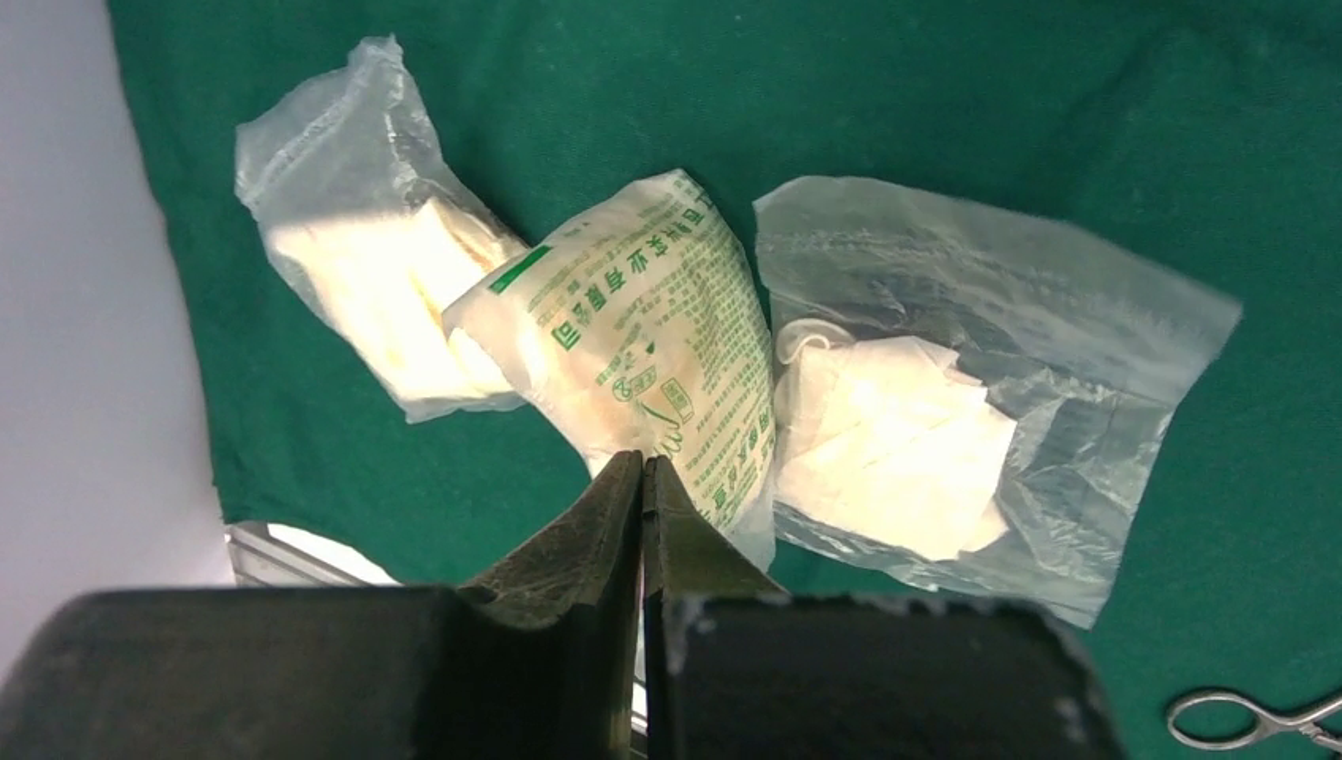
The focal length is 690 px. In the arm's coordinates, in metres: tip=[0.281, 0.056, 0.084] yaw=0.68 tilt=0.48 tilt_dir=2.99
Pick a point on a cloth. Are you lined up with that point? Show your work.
Cloth: pixel (1130, 117)
Where the gripper would land: (665, 433)
Offset right in the image: about 0.086 m
Offset up in the image: about 0.067 m
Image right, in the arm's axes = (cos(yaw), sin(yaw)) = (cos(0.68), sin(0.68)) = (0.778, 0.629)
Image up, in the arm's axes = (-sin(yaw), cos(yaw)) = (-0.629, 0.778)
Move = offset right * image right + offset up * image up = 0.086 * (0.778, 0.629) + 0.067 * (-0.629, 0.778) = (0.025, 0.106) m
Goal = tip + move = (0.281, 0.056) + (0.025, 0.106) = (0.306, 0.162) m
Length of the move = sqrt(0.025^2 + 0.106^2) = 0.109 m
Lined up (within 0.02 m)? 0.109 >= 0.02, so no
